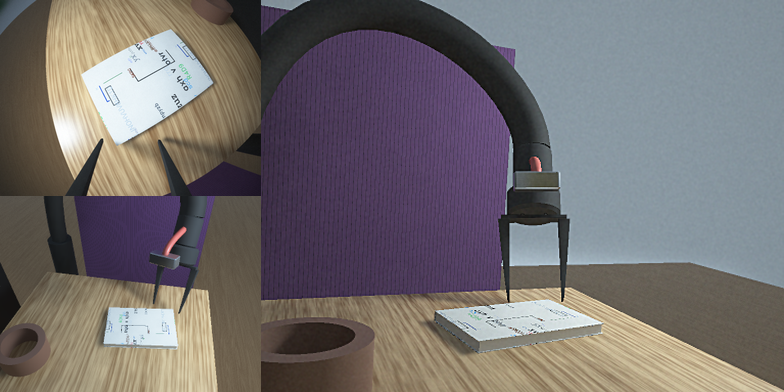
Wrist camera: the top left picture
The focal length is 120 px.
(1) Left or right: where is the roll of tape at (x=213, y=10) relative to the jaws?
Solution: It's right for the roll of tape at (x=213, y=10).
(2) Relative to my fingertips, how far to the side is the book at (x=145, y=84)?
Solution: Estimate: 1.9 cm to the right.
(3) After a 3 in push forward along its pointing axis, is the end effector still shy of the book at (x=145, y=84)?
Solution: no
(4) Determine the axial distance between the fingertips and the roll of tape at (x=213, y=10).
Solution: Roughly 8.4 cm ahead of the tips.
